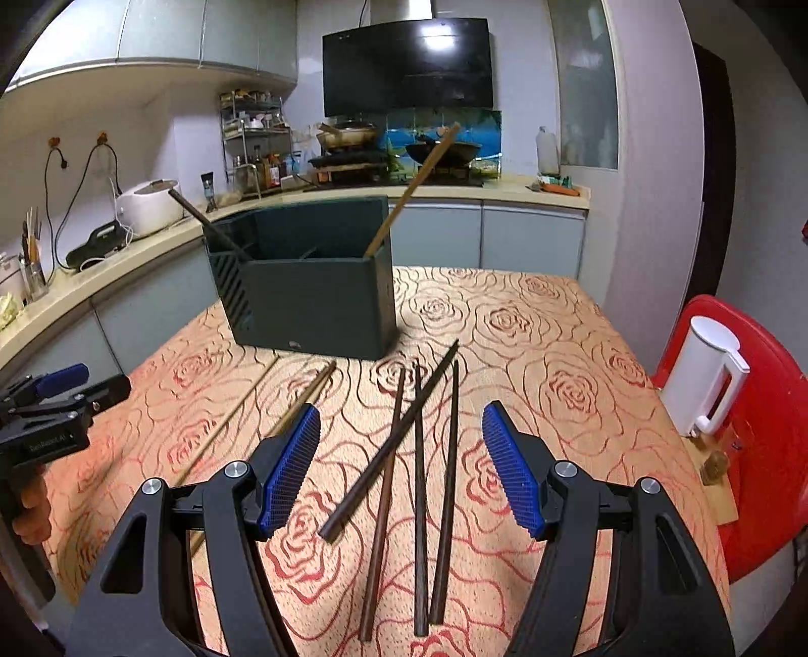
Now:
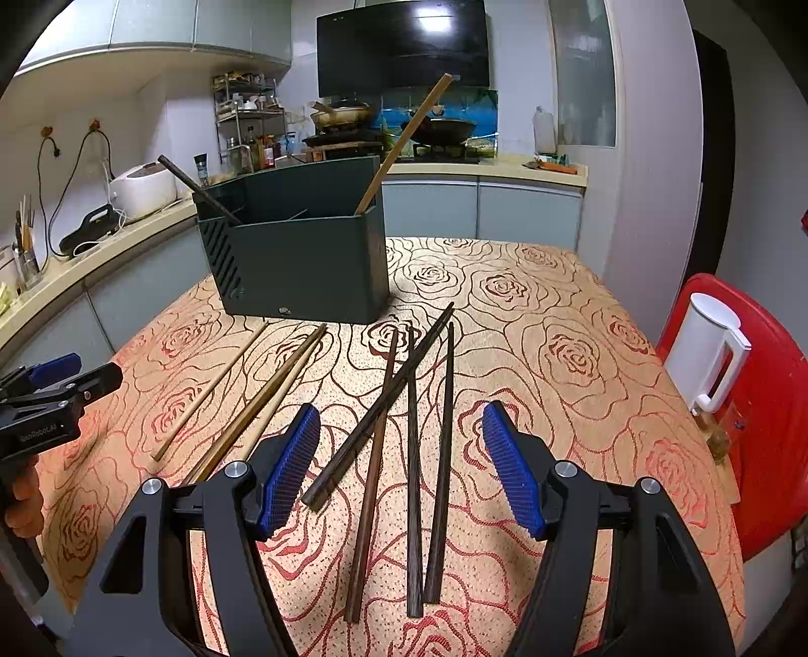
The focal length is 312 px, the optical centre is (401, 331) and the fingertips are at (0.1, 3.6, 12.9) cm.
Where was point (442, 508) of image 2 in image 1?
[446, 538]
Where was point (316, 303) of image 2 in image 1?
[325, 338]
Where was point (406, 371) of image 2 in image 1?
[413, 410]
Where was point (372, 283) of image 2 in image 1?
[381, 320]
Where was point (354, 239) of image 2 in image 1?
[363, 280]
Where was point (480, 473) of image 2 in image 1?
[481, 508]
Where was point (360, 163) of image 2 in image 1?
[369, 206]
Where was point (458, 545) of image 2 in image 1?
[460, 573]
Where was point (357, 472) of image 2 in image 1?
[368, 508]
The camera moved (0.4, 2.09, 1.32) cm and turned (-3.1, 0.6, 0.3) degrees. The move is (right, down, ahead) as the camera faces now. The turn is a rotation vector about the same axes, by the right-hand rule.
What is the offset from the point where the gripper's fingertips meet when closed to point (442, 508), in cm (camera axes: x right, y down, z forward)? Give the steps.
Match in image 1: (446, 538)
Lens distortion: too large to triangulate
Depth by eye ≈ 15.4 cm
Right of the camera ≈ 2.3 cm
Down from the camera ≈ 9.9 cm
From the fingertips = (right, down, depth) − fingertips = (2.3, 9.9, 15.4) − (0.1, 3.6, 12.9) = (2.2, 6.3, 2.5) cm
Is that point where the fingertips would close? no
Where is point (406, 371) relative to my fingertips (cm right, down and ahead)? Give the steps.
Match in image 1: (413, 410)
Lens distortion: too large to triangulate
Depth by eye ≈ 24.3 cm
Right of the camera = (x − centre x) × depth ÷ focal length = (406 − 401) × 24.3 ÷ 312 = 0.4 cm
Down from the camera = (y − centre y) × depth ÷ focal length = (371 − 331) × 24.3 ÷ 312 = 3.1 cm
From the fingertips = (right, down, depth) − fingertips = (0.4, 3.1, 24.3) − (0.1, 3.6, 12.9) = (0.3, -0.5, 11.4) cm
Is that point where the fingertips would close? no
